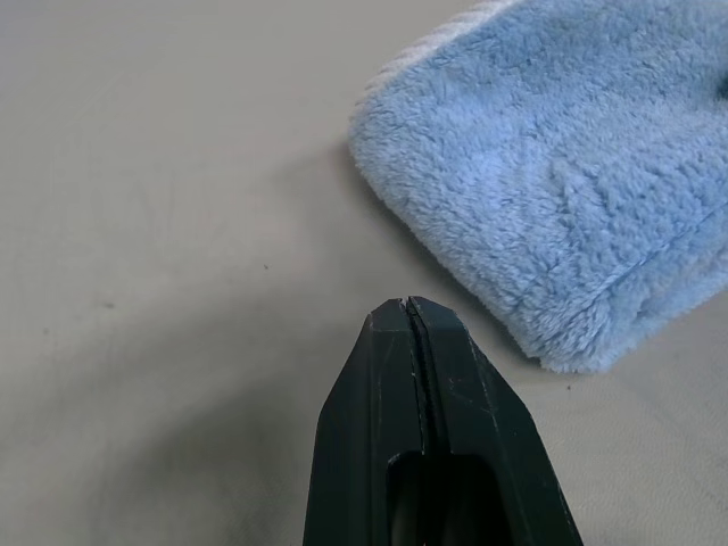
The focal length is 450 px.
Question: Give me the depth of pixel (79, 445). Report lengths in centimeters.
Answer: 11.3 centimeters.

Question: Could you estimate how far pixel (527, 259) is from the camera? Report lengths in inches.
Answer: 4.1 inches.

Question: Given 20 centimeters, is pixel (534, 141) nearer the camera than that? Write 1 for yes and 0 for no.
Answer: 1

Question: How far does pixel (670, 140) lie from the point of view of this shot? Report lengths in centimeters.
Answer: 11.2 centimeters.

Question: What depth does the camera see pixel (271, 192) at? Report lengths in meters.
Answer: 0.173 meters.

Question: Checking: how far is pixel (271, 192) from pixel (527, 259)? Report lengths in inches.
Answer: 4.1 inches.

